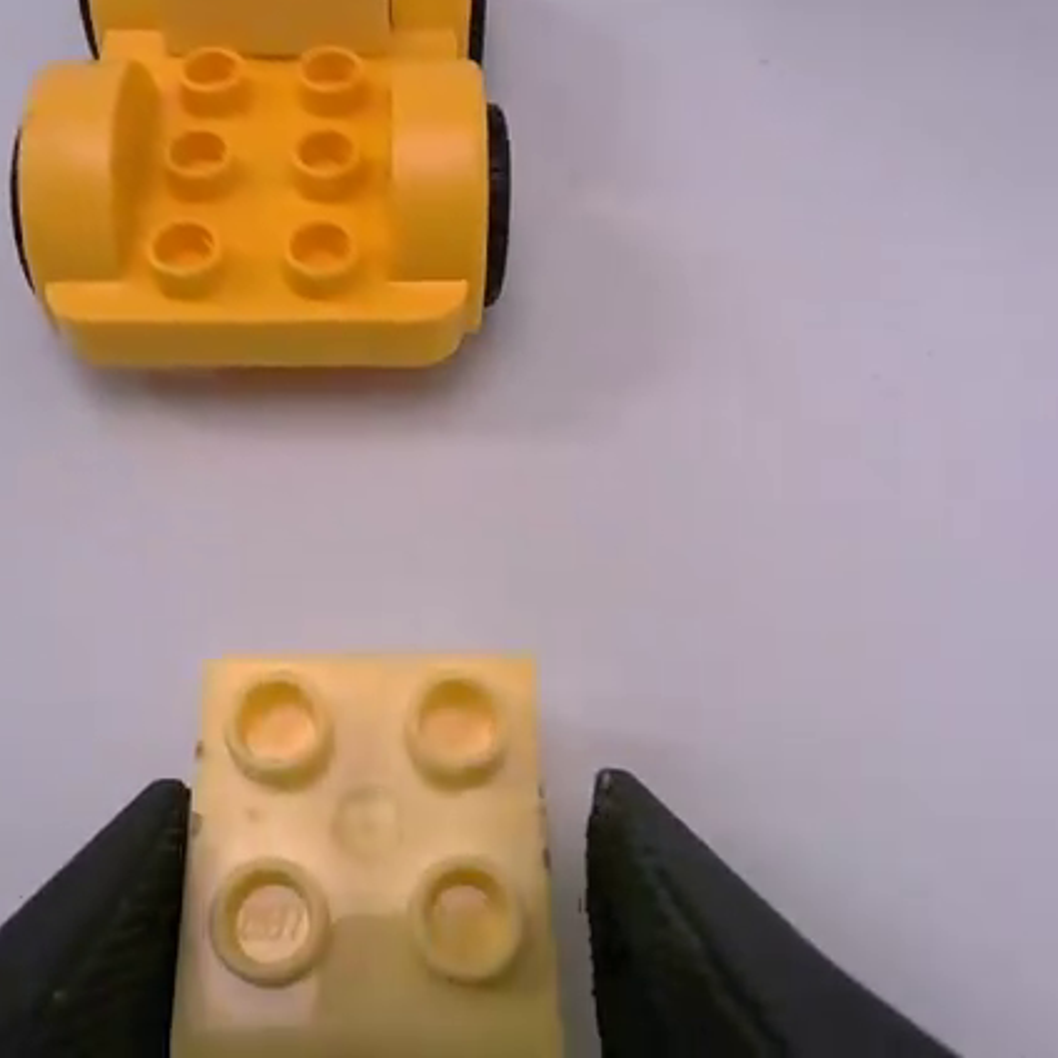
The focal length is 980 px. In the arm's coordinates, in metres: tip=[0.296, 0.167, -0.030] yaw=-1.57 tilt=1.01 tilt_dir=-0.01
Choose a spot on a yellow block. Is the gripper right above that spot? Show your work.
Yellow block: at (228, 210)
Going straight down, the gripper lands at: (391, 829)
Error right in the image ≈ -0.020 m
Error up in the image ≈ 0.070 m
Image right, in the arm's axes = (cos(yaw), sin(yaw)) = (cos(-1.57), sin(-1.57)) = (0.001, -1.000)
Image up, in the arm's axes = (-sin(yaw), cos(yaw)) = (1.000, 0.001)
Move = error right * image right + error up * image up = -0.020 * (0.001, -1.000) + 0.070 * (1.000, 0.001) = (0.070, 0.020) m
New position = tip + move = (0.296, 0.167) + (0.070, 0.020) = (0.366, 0.187) m
Distance to move = sqrt(0.070^2 + 0.020^2) = 0.073 m
Lined up (within 0.02 m)? 0.073 >= 0.02, so no
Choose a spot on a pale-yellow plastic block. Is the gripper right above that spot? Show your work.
Pale-yellow plastic block: at (368, 919)
Going straight down, the gripper lands at: (391, 829)
Error right in the image ≈ -0.002 m
Error up in the image ≈ -0.010 m
Image right, in the arm's axes = (cos(yaw), sin(yaw)) = (cos(-1.57), sin(-1.57)) = (0.001, -1.000)
Image up, in the arm's axes = (-sin(yaw), cos(yaw)) = (1.000, 0.001)
Move = error right * image right + error up * image up = -0.002 * (0.001, -1.000) + (-0.010) * (1.000, 0.001) = (-0.010, 0.002) m
New position = tip + move = (0.296, 0.167) + (-0.010, 0.002) = (0.286, 0.169) m
Distance to move = sqrt((-0.010)^2 + 0.002^2) = 0.010 m
Lined up (within 0.02 m)? 0.010 < 0.02, so yes
